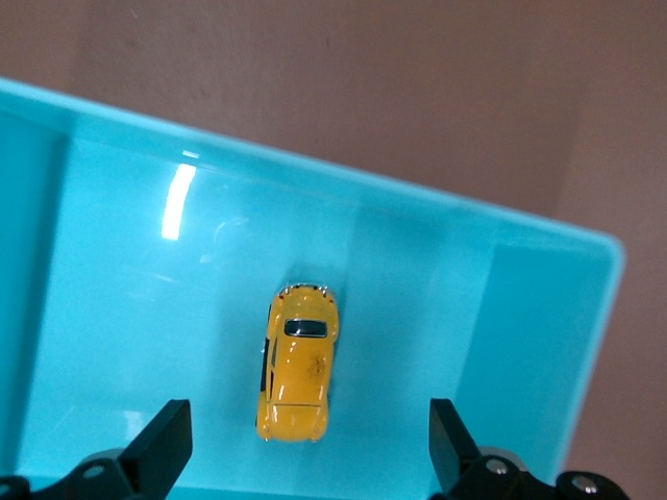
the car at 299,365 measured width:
4.1 centimeters
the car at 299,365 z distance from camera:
23.3 centimeters
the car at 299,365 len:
9.3 centimeters
